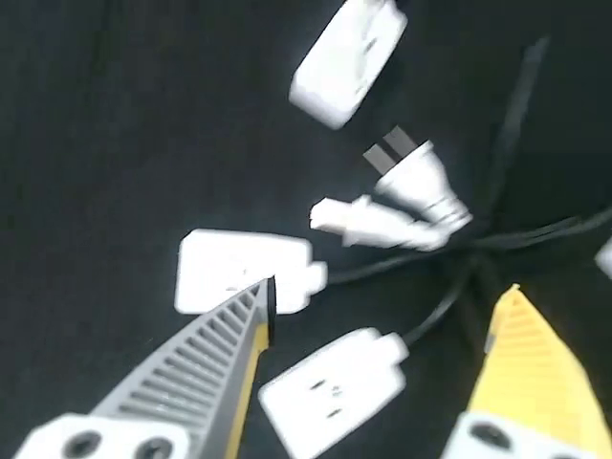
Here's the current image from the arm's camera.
Depth of the surface at <143, 186> from the viewer (meters)? Roughly is fine.
Approximately 0.19 m.
Tell me the distance between the camera and the surface at <147, 273>. Answer in meters. Roughly is fine.
The depth is 0.18 m.
the depth at the surface at <96, 266> (meters)? Roughly is fine.
I'd say 0.18 m.
what depth is the surface at <197, 382> at
Answer in meters. Roughly is fine.
0.09 m.
Tell me the distance between the surface at <96, 266> and the surface at <143, 186>. Answer in meters. Roughly is fine.
They're about 0.04 m apart.
Please tell me the depth of the surface at <295, 93> as seen from the camera. Answer in meters. Roughly is fine.
It's about 0.19 m away.
Camera distance of the surface at <276, 88> (meters)? Roughly is fine.
Roughly 0.20 m from the viewpoint.
